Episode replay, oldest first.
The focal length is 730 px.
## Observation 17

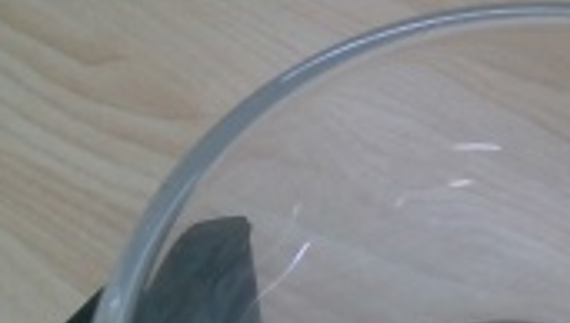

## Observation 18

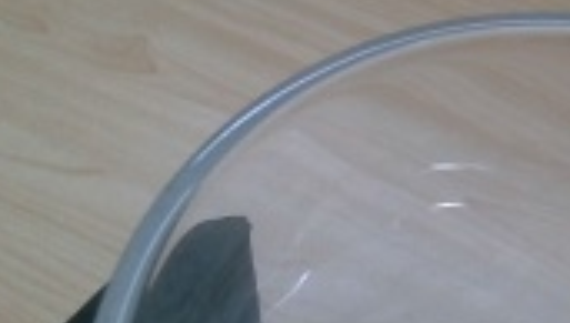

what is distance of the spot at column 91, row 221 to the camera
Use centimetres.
33.6

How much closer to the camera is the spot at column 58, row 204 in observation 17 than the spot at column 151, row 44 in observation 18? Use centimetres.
10.3

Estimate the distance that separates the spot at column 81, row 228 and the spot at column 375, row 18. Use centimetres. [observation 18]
18.1

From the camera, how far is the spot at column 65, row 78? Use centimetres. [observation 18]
39.3

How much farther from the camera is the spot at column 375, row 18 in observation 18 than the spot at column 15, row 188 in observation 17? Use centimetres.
9.0

